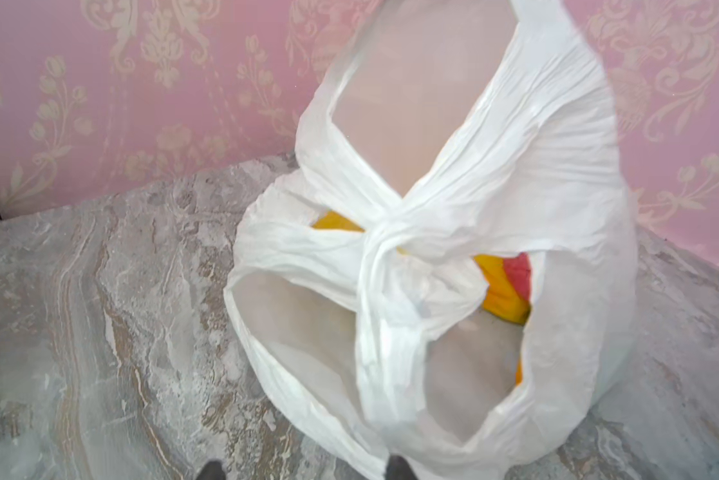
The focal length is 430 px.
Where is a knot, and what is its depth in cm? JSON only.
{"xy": [384, 253], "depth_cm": 18.5}
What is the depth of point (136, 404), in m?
0.34
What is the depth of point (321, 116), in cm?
23.4
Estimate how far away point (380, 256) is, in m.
0.18
